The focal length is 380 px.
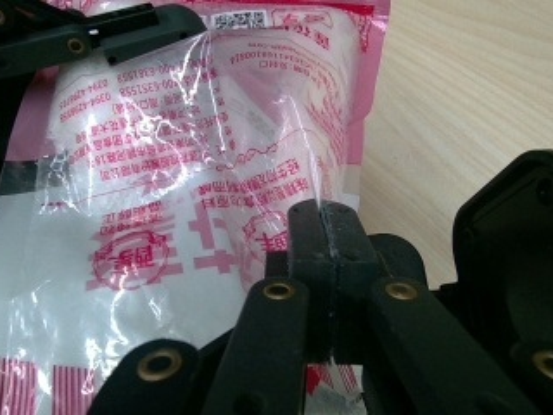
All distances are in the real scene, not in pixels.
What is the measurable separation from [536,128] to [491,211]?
0.530ft

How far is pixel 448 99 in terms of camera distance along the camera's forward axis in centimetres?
26.3

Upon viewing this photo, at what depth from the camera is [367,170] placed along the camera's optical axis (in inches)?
10.51

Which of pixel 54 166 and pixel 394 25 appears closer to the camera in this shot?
pixel 54 166

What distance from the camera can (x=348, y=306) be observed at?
0.260 feet

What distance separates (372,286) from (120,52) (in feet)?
0.363

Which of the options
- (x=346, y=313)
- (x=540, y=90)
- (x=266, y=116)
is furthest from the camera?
(x=540, y=90)

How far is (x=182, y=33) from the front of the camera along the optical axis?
13.0 cm

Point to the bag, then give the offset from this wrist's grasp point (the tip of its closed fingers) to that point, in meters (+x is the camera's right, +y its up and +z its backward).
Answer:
[206, 147], offset (-0.034, 0.025, -0.008)

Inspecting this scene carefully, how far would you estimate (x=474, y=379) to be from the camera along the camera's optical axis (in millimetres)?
49

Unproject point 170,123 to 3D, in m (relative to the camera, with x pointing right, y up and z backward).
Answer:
(-0.038, 0.030, -0.135)

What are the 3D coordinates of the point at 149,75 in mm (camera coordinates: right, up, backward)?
(-43, 45, -127)

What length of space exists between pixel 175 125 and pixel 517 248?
117 millimetres

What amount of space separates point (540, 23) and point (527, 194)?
0.236 m

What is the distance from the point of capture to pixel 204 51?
5.43 inches

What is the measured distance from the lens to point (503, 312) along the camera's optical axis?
0.334ft

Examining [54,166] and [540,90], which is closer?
[54,166]

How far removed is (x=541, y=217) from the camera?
9.4 centimetres
